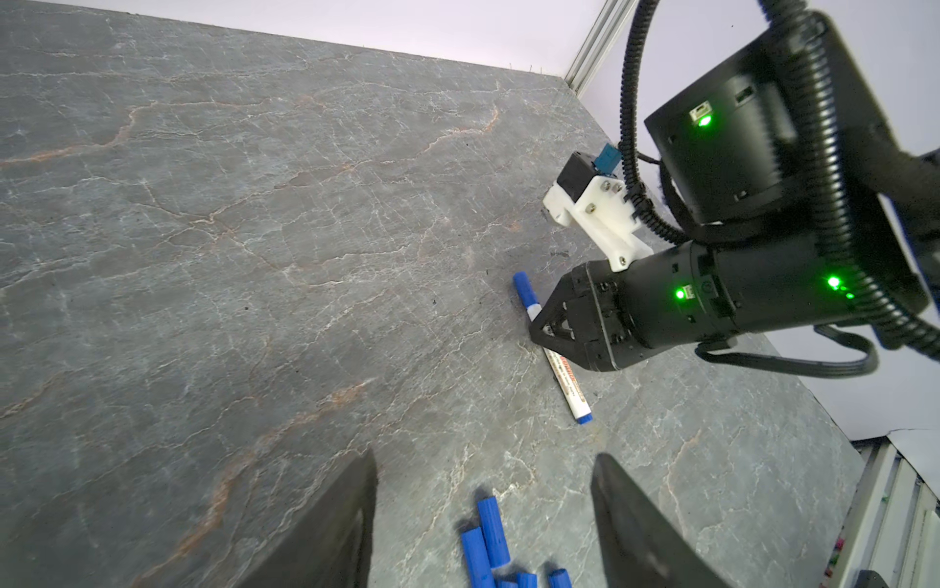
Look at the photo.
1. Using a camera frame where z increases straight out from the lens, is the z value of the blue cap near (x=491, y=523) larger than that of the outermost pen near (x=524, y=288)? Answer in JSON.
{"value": "no"}
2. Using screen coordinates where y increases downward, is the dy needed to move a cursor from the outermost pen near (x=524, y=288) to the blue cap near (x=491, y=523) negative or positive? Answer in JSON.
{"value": "positive"}
